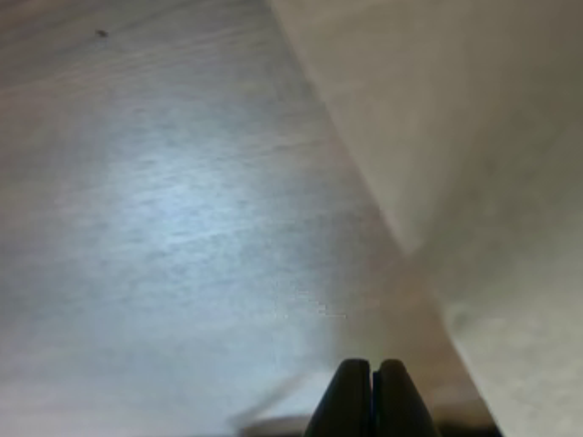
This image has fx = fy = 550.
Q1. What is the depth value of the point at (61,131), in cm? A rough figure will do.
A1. 25

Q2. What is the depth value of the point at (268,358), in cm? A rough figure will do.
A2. 34

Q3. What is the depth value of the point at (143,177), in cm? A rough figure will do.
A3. 26

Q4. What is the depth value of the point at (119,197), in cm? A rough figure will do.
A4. 27

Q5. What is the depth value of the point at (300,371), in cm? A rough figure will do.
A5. 35

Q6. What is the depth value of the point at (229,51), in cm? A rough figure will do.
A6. 21

